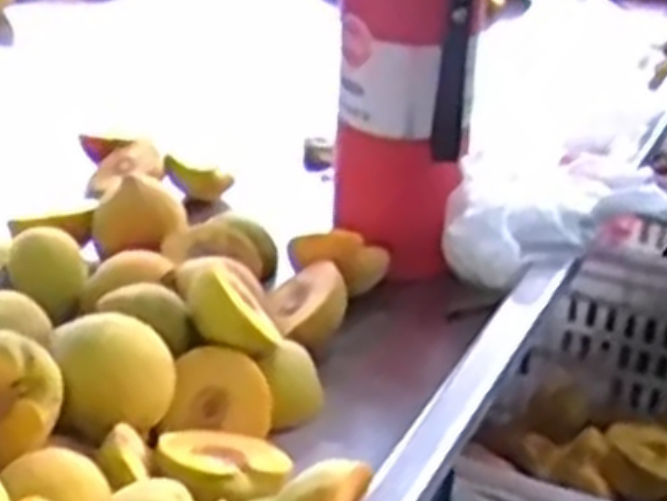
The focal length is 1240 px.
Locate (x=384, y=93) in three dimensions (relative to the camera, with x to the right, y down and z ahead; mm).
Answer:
(30, -93, 727)

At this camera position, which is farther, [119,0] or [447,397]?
[119,0]

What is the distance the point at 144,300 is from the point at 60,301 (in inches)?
2.96

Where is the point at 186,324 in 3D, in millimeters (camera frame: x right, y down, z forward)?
(-76, 38, 643)

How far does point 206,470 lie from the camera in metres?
0.569

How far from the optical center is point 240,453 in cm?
58.7

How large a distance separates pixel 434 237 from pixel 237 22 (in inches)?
22.44

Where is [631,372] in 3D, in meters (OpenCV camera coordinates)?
(0.276, 0.113, 1.150)

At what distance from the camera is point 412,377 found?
0.736 m

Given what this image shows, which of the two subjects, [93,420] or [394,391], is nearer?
[93,420]

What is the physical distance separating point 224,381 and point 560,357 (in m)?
0.610

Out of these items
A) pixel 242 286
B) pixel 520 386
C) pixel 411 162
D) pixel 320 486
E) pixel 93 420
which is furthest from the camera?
pixel 520 386

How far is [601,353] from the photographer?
1155mm

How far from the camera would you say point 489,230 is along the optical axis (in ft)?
2.341

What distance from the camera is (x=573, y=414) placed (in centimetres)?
115.8

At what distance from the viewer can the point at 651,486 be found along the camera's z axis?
3.263 feet

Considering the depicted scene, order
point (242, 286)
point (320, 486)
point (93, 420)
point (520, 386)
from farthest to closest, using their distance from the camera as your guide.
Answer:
point (520, 386) > point (242, 286) > point (93, 420) > point (320, 486)

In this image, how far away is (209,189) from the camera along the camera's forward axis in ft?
2.855

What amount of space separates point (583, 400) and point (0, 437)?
2.409 ft

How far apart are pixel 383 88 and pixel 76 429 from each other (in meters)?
0.271

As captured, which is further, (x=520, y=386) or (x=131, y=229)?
(x=520, y=386)

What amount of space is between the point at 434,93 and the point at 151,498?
316 millimetres

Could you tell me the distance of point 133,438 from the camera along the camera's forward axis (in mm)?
569
